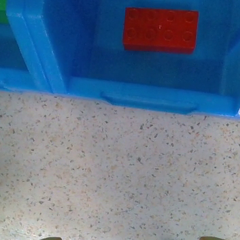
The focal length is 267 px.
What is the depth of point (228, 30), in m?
0.243
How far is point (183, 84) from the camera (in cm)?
24.9
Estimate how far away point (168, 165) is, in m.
0.259
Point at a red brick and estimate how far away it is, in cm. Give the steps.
Pixel: (160, 30)
Edge pixels: (123, 28), (197, 32)
Apparent size = √((197 − 123)² + (32 − 28)²) = 74 px
Physical size ≈ 6.4 cm
Distance from the camera = focal length × physical size ÷ apparent size = 267 × 6.4 ÷ 74 = 23.1 cm
